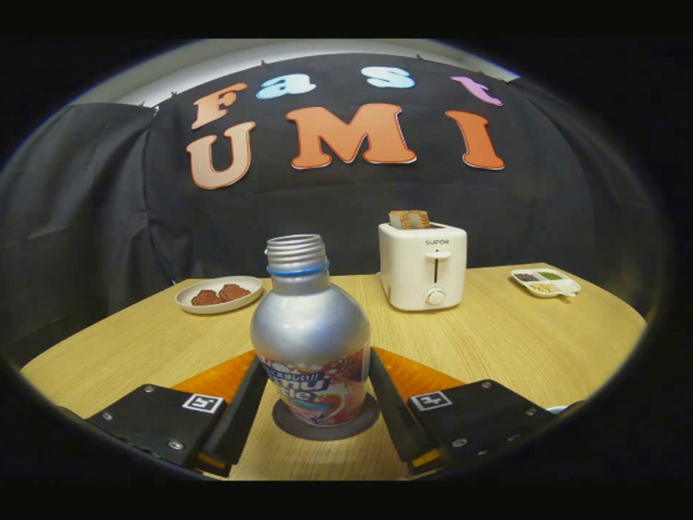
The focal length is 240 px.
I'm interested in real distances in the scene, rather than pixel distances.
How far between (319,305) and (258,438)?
0.152 meters

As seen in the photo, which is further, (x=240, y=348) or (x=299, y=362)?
(x=240, y=348)

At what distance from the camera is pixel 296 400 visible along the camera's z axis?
114 mm

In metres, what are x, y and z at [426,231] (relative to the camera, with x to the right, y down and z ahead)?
(0.117, -0.047, 0.326)

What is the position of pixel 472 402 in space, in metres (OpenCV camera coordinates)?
(0.055, 0.064, 0.069)

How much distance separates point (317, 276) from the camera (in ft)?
0.367

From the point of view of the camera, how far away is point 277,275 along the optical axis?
108 mm

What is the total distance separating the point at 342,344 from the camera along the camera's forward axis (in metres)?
0.107

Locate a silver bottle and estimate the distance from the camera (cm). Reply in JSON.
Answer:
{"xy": [310, 325], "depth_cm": 10.4}

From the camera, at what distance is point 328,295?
0.116 metres

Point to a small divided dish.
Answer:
[545, 282]

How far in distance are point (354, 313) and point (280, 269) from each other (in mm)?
46

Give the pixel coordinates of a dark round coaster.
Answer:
[286,425]

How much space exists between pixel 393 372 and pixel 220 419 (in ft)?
0.292

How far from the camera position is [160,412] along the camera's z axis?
49 millimetres

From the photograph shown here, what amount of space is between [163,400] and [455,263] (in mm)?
357

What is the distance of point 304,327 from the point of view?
10.3 cm

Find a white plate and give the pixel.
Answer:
(218,294)

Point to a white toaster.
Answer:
(423, 266)

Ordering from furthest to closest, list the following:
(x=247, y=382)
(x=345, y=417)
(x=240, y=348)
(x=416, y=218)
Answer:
(x=416, y=218) → (x=240, y=348) → (x=345, y=417) → (x=247, y=382)

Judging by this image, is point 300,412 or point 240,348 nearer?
point 300,412

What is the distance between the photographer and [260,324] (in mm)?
108

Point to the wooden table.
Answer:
[491,347]
